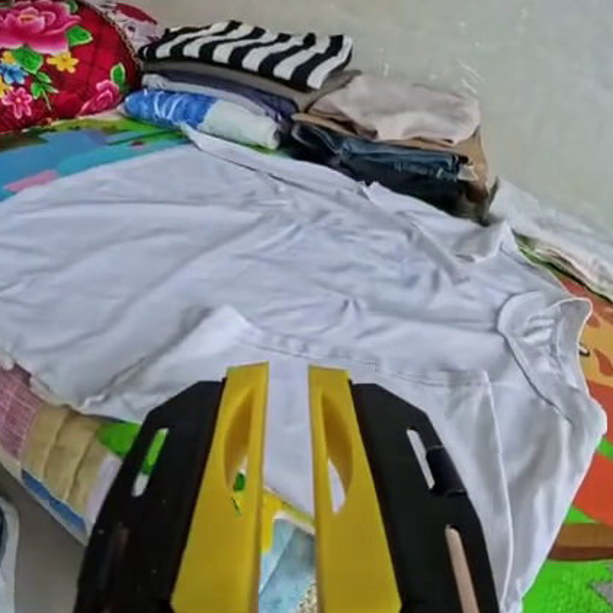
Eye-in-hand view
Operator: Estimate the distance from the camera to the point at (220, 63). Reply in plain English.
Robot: In camera coordinates, the point at (220, 63) has a depth of 1009 mm.
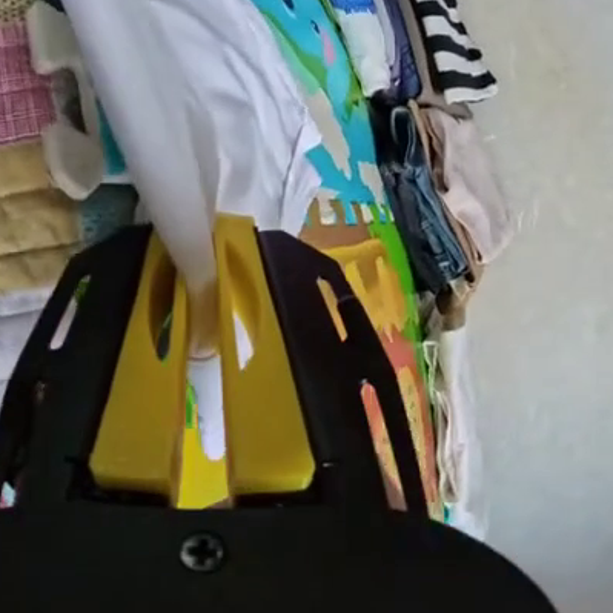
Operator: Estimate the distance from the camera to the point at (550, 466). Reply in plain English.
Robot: In camera coordinates, the point at (550, 466) has a depth of 1446 mm.
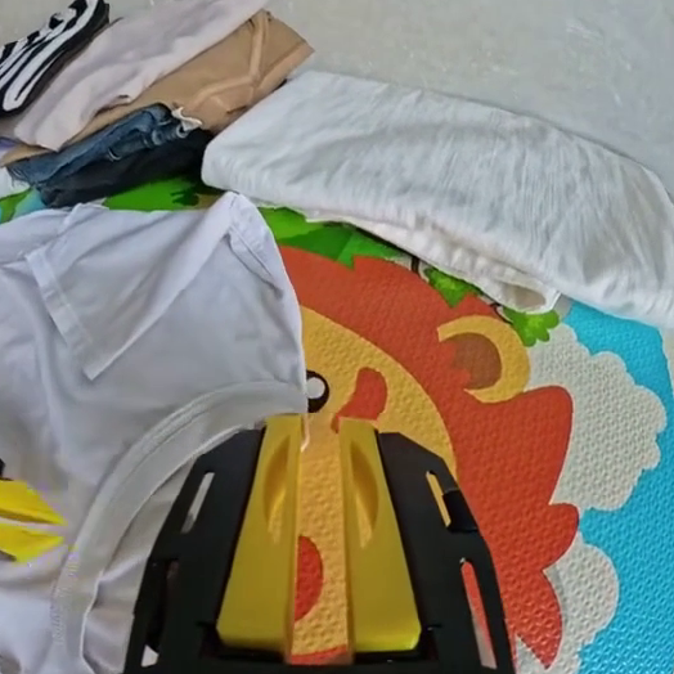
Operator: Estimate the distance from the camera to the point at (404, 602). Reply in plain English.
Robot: In camera coordinates, the point at (404, 602) has a depth of 55 mm.
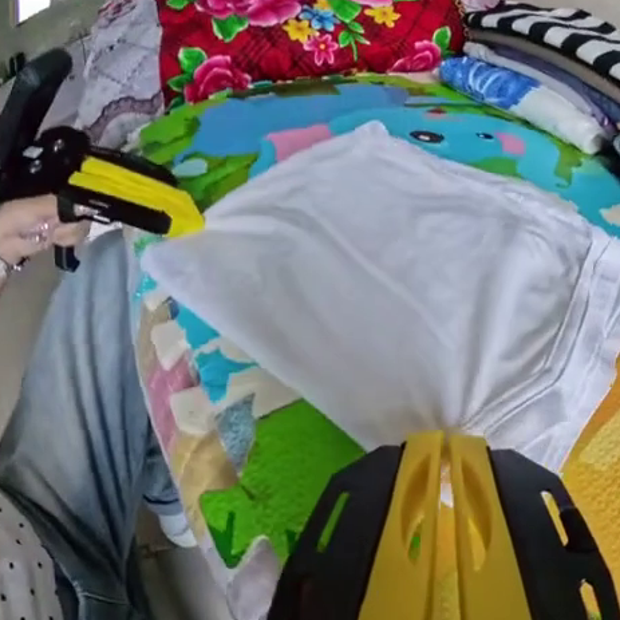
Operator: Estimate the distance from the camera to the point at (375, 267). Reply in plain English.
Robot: In camera coordinates, the point at (375, 267) has a depth of 372 mm.
